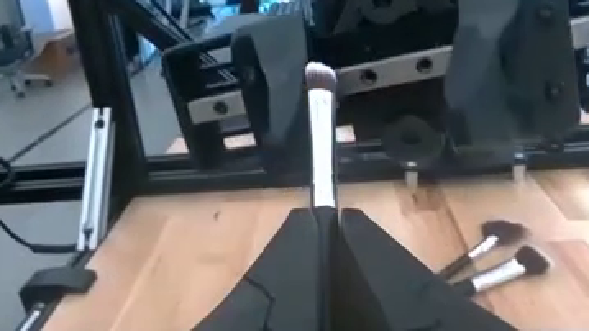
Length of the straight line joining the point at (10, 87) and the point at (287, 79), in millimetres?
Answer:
5014 mm
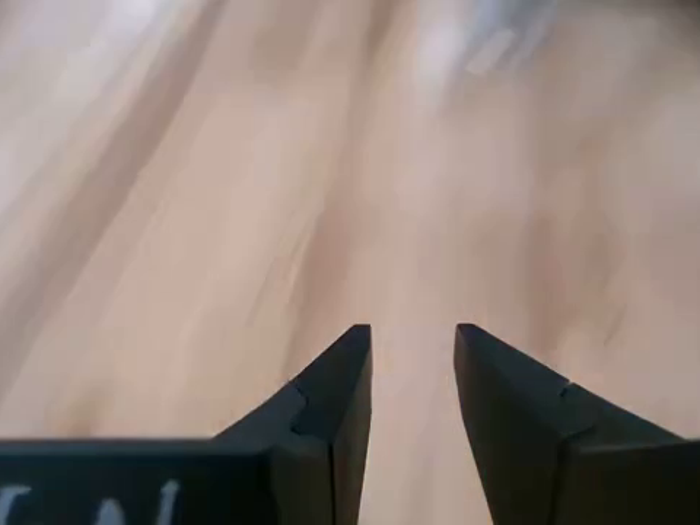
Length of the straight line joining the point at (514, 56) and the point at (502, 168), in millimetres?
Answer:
143 mm
